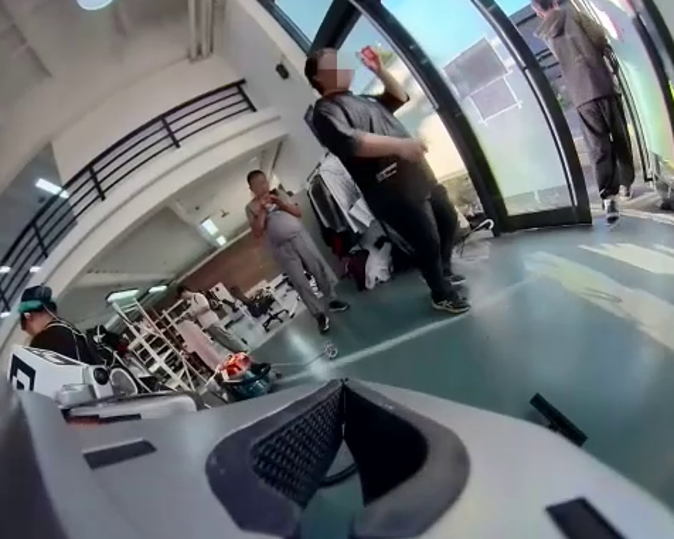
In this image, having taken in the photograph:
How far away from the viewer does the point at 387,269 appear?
7.131 feet

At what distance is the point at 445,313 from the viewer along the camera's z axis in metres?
1.265

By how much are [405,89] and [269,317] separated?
3990 millimetres

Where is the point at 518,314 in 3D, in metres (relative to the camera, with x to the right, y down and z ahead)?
(0.945, 0.236, 0.886)

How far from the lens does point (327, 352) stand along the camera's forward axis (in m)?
1.640

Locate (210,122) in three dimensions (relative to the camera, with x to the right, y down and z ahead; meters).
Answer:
(-1.743, -2.005, 2.343)

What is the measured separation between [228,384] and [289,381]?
1.538 feet

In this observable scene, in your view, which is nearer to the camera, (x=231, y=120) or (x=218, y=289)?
(x=231, y=120)

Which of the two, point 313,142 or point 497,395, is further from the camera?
point 313,142

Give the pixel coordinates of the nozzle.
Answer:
(558, 419)

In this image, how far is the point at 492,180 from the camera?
1423 mm

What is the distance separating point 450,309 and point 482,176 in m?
1.152

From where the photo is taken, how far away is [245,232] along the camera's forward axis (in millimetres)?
5698

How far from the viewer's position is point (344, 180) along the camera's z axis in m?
2.026

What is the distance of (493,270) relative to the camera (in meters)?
1.295

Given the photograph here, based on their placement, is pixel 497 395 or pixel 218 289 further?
pixel 218 289

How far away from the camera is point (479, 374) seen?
2.562ft

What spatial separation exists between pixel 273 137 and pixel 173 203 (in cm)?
160.7
